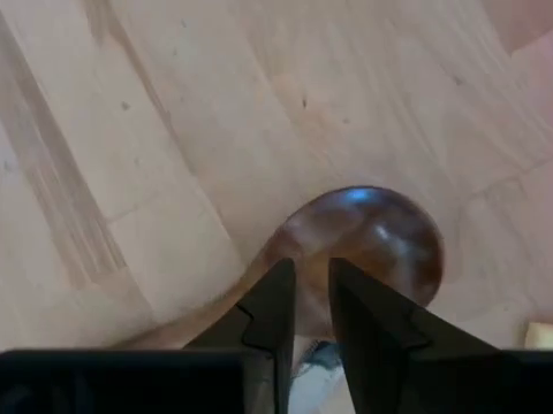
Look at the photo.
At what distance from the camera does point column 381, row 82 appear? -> Around 0.149 meters.
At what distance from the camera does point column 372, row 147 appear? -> Around 0.150 meters.
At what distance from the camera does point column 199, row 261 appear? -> Around 0.156 meters.
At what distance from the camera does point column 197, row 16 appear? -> Around 0.154 meters.
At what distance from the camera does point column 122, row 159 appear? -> Around 0.158 meters.
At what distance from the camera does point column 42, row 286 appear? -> Around 0.162 meters.
